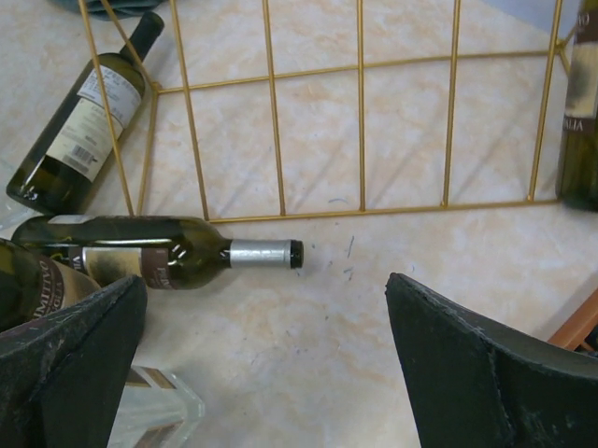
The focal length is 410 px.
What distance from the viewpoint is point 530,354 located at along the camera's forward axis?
0.080 meters

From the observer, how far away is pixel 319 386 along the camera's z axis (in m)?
0.380

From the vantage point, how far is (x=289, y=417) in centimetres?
37.2

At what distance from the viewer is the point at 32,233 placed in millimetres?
386

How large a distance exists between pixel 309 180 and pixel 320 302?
0.459ft

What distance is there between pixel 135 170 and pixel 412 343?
1.455 ft

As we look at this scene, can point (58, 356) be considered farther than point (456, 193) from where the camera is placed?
No

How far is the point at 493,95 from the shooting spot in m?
0.485

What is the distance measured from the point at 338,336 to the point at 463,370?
0.313 meters

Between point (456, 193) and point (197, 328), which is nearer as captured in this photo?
point (197, 328)

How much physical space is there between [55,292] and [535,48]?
578mm

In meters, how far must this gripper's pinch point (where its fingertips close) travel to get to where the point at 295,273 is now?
0.277

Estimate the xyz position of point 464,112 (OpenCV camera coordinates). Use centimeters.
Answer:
(19.2, -13.0, 48.0)

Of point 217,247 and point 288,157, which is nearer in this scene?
point 217,247

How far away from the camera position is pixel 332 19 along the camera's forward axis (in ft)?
1.812

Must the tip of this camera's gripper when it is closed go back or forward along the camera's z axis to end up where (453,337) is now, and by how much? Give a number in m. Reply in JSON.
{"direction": "back", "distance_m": 0.050}

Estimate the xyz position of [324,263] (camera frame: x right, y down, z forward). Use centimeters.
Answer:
(2.6, 4.2, 42.5)

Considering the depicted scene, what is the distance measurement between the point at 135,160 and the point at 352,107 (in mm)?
276

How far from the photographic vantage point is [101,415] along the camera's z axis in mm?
106

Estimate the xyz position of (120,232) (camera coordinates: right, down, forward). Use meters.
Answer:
(-0.172, 0.009, 0.377)

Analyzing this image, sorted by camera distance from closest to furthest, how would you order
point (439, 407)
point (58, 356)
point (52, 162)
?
point (58, 356) → point (439, 407) → point (52, 162)

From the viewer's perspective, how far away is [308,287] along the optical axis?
16.41 inches

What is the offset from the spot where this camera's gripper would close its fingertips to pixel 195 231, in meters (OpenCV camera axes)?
(-0.087, -0.014, 0.233)

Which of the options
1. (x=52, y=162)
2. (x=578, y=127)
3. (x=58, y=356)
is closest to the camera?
(x=58, y=356)

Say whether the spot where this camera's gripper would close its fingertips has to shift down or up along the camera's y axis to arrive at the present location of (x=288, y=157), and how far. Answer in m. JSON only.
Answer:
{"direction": "up", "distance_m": 0.100}

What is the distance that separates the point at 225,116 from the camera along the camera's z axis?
19.94 inches

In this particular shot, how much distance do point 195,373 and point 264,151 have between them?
25.8cm
